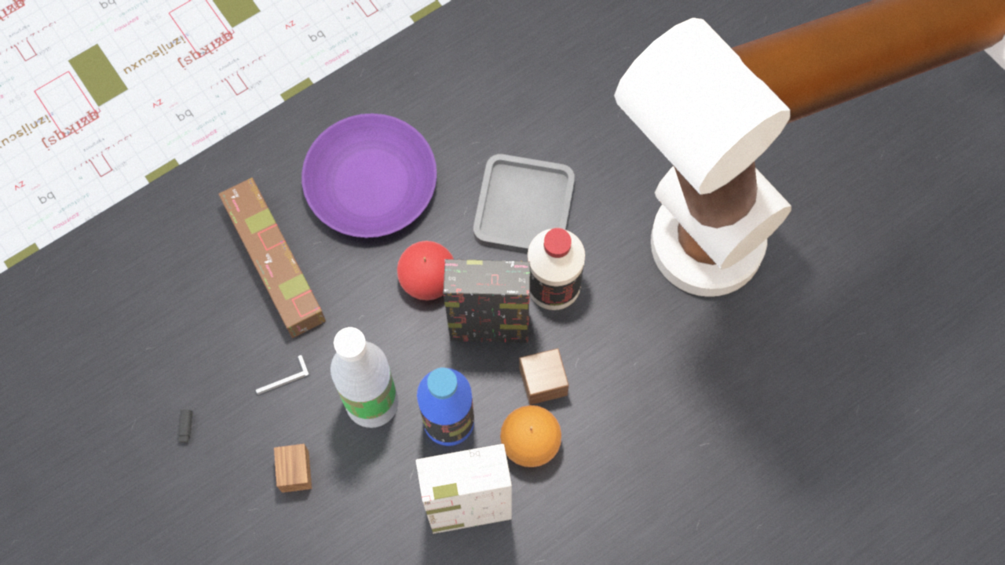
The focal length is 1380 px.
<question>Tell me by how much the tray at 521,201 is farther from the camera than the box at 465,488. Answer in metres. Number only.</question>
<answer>0.30</answer>
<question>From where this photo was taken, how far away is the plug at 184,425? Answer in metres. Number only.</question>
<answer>1.54</answer>
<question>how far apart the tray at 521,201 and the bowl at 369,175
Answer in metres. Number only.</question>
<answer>0.19</answer>
